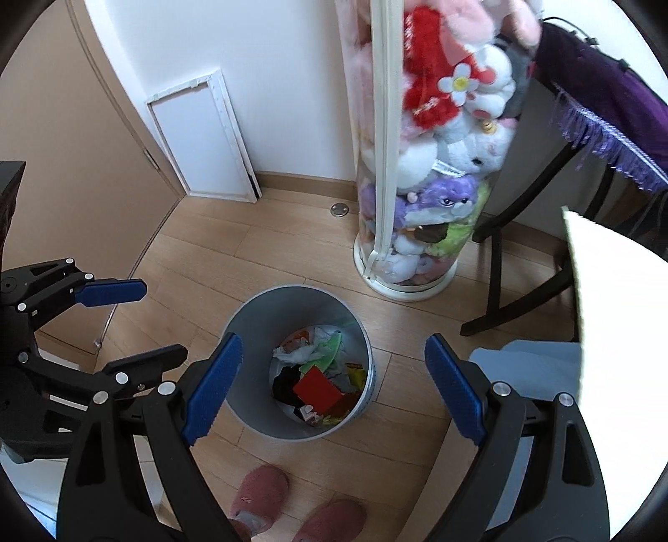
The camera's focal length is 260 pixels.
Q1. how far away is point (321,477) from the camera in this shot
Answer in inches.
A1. 17.5 in

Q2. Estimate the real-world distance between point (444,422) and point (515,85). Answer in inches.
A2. 25.2 in

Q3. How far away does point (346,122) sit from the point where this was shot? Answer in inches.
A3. 22.9 in

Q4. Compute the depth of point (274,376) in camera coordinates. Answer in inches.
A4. 21.2 in

